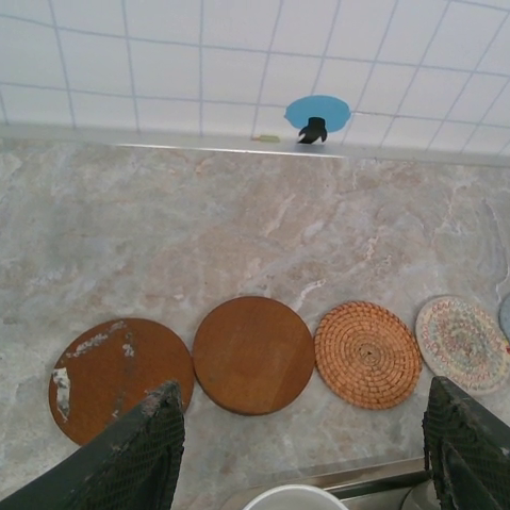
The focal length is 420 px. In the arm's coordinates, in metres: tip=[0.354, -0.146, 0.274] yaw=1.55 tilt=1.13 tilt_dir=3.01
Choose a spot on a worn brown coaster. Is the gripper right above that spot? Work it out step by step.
Worn brown coaster: at (120, 378)
Spot straight below the gripper: below the picture
Error right in the picture ≈ -0.092 m
Error up in the picture ≈ 0.090 m
Picture right, in the arm's axes = (cos(yaw), sin(yaw)) = (cos(1.55), sin(1.55)) = (0.021, 1.000)
Picture up, in the arm's axes = (-sin(yaw), cos(yaw)) = (-1.000, 0.021)
Move = error right × picture right + error up × picture up = -0.092 × (0.021, 1.000) + 0.090 × (-1.000, 0.021) = (-0.092, -0.090) m
New position = tip + move = (0.354, -0.146) + (-0.092, -0.090) = (0.262, -0.236) m
Distance to move = √((-0.092)² + (-0.090)²) = 0.129 m
Lined up (within 0.02 m)? 0.129 ≥ 0.02, so no
